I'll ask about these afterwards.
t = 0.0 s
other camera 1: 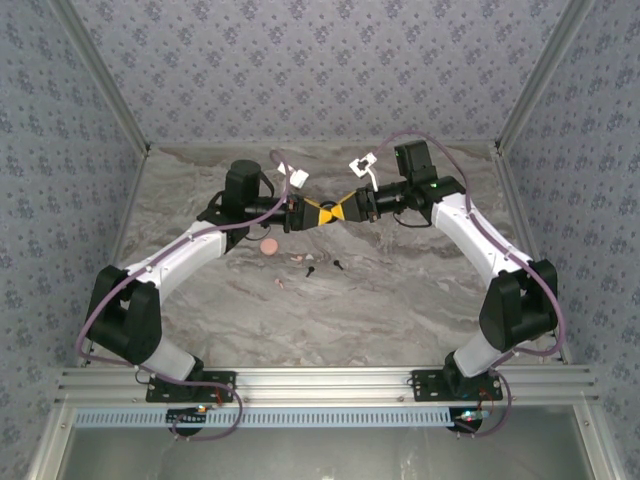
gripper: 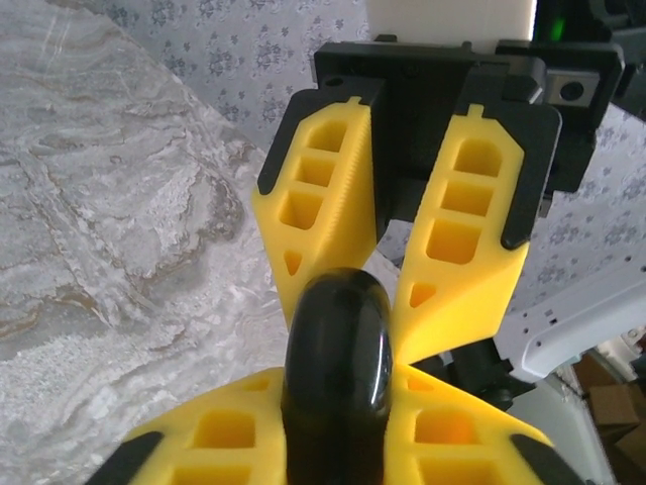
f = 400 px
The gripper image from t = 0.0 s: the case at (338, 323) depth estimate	7.1 cm.
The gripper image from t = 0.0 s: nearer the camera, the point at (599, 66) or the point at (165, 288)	The point at (599, 66).
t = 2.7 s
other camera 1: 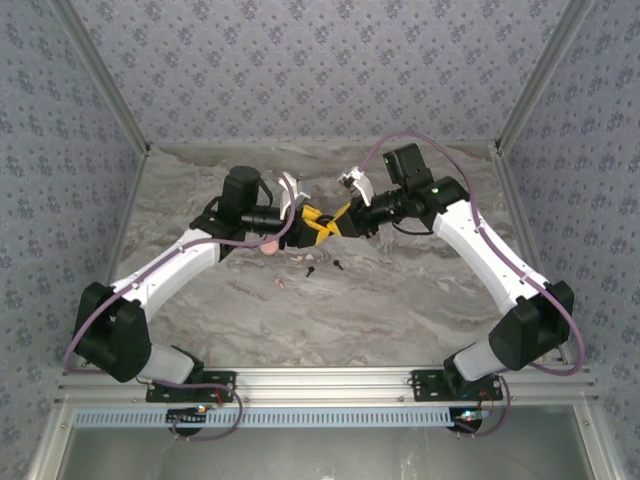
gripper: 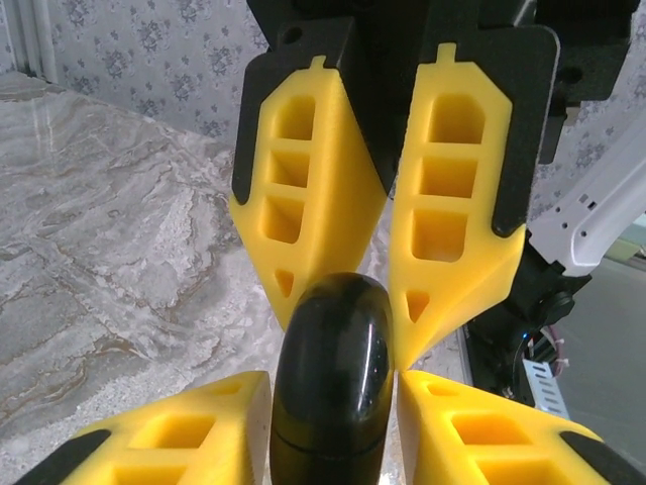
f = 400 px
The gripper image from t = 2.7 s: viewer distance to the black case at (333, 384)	6.5 cm.
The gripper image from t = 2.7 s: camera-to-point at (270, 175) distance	9.7 cm.
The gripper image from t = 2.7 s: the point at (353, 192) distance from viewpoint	10.9 cm.
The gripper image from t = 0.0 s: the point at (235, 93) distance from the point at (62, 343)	51.4 cm.
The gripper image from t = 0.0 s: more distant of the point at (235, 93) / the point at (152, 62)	The point at (235, 93).
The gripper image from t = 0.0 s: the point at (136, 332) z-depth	33.4 cm.
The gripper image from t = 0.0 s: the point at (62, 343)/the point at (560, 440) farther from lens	The point at (560, 440).
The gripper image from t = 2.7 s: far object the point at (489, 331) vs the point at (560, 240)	The point at (489, 331).
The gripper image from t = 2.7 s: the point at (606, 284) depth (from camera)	70.5 cm.
